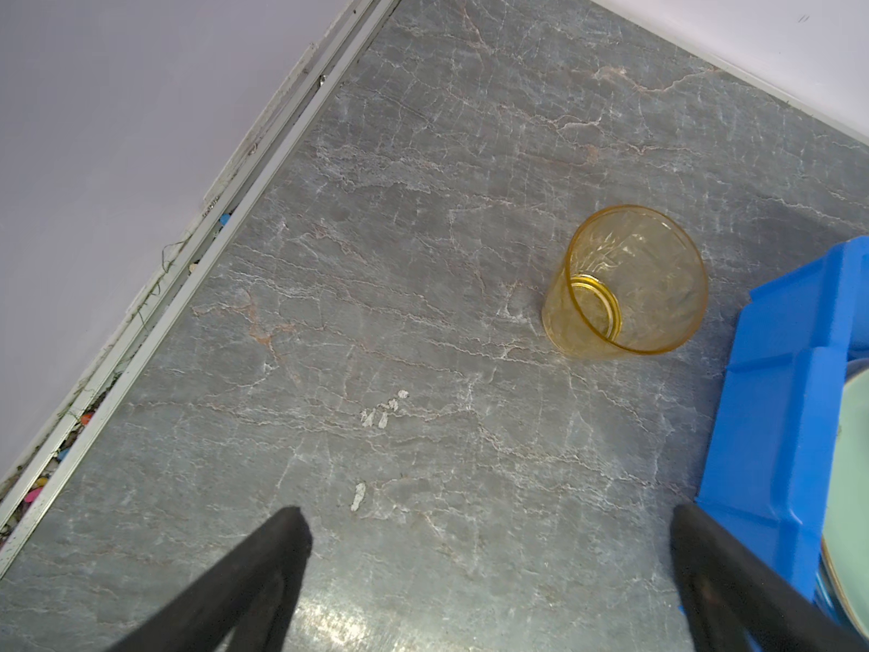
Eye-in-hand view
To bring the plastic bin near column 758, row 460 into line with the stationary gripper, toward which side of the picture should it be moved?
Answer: left
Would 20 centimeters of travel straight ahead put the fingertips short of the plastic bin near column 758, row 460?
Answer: no
